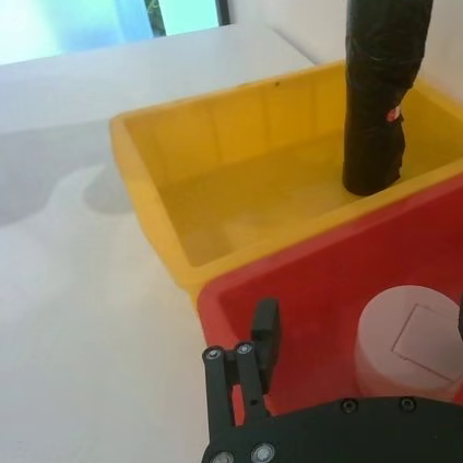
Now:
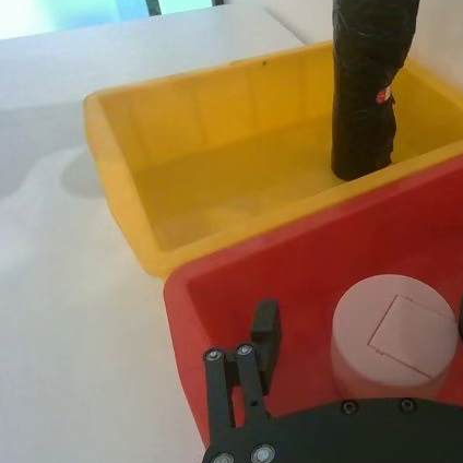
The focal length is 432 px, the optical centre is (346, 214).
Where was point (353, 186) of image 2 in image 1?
[366, 203]
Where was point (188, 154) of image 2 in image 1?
[205, 171]
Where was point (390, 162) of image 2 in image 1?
[399, 176]
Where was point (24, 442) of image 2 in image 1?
[64, 448]
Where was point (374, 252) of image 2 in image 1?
[388, 264]
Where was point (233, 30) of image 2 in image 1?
[241, 48]
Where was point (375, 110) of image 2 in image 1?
[385, 128]
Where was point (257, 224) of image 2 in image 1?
[280, 239]
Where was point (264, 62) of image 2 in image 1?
[278, 83]
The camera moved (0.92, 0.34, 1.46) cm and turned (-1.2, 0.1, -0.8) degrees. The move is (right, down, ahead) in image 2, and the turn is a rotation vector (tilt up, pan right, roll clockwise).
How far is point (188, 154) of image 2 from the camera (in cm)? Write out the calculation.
In image 1: (205, 171)
Lens distortion: small
With the camera's turn undone = (205, 171) rotated by (1.2, -0.1, 0.8) degrees = (205, 160)
Shift in x = 205 - 188 = 17 px
Pixels from centre = 205 - 346 = -141 px
Depth = (focal length * move right - pixels from centre * move ahead) / shift = (432 * 0.92 - (-141) * 1.46) / 17 = (397.44 - (-205.86)) / 17 = 603.3 / 17 = 35.5 cm
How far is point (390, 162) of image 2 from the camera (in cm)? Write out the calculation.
In image 1: (399, 176)
Lens distortion: small
With the camera's turn undone = (399, 176) rotated by (1.2, -0.1, 0.8) degrees = (399, 168)
Shift in x = 399 - 390 = 9 px, too small to triangulate
Depth ~ 34.9 cm
